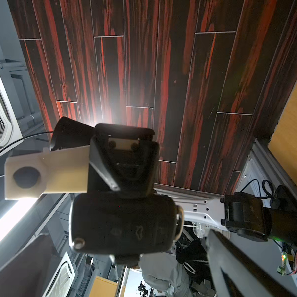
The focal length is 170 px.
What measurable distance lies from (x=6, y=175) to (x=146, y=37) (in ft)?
1.841

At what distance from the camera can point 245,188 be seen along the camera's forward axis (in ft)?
2.156

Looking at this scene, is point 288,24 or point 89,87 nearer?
point 288,24

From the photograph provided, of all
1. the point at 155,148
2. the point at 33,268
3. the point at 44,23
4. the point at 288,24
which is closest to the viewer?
the point at 33,268

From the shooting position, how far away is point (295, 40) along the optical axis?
0.497 m

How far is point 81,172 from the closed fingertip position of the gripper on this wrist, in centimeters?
7.4

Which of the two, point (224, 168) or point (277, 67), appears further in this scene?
point (224, 168)

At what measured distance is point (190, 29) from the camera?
20.23 inches

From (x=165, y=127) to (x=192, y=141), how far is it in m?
0.118

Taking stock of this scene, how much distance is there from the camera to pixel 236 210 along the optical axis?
39.3 centimetres

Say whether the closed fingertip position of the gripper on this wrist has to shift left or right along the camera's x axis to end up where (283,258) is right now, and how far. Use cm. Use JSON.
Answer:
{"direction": "right", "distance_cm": 30.8}

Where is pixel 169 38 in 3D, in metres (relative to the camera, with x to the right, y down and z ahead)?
(0.062, -0.322, 0.533)

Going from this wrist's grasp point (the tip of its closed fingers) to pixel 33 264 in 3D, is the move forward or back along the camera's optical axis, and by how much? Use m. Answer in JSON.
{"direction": "back", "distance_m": 0.017}

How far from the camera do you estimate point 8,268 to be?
0.064 meters

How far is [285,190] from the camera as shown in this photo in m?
0.457

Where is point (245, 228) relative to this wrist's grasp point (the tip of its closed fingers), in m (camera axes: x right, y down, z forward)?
(0.208, 0.102, 0.278)

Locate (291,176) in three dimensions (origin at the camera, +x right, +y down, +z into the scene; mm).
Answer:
(341, 63, 459)

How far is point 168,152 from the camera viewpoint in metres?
0.740

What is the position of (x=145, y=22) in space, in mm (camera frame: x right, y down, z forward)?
(-13, -368, 521)

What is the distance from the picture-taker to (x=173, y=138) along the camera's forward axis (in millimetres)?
700

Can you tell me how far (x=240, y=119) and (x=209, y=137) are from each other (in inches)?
4.39

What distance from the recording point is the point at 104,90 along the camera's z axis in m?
0.654

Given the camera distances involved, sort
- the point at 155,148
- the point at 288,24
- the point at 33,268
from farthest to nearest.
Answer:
the point at 288,24 → the point at 155,148 → the point at 33,268

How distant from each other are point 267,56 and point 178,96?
0.255 metres

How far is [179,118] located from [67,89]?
49.1 cm

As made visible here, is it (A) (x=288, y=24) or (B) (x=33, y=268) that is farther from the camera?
(A) (x=288, y=24)

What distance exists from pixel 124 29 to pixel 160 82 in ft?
0.652
